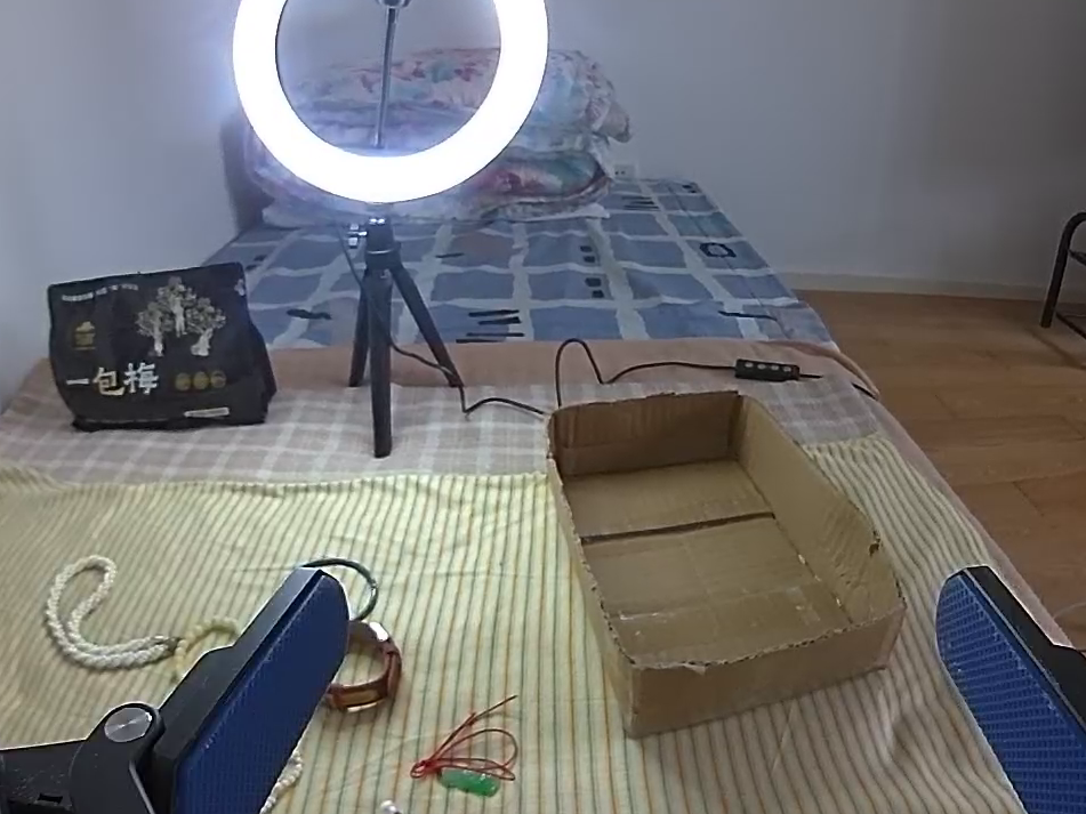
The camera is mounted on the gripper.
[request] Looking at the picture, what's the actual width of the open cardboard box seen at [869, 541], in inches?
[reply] ~7.3 in
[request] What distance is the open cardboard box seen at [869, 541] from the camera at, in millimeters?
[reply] ~413 mm
